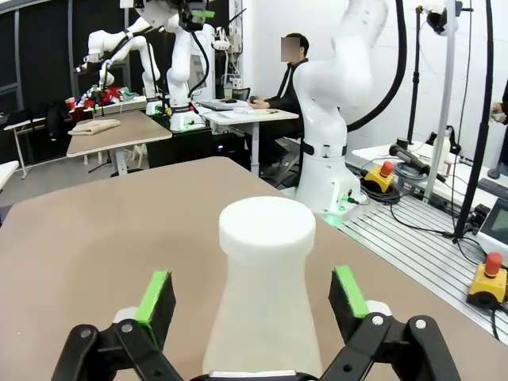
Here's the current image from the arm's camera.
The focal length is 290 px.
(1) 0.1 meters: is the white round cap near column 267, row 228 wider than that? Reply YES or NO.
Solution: NO
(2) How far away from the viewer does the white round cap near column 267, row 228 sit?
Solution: about 14.3 centimeters
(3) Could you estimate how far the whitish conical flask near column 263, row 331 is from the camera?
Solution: about 15.5 centimeters
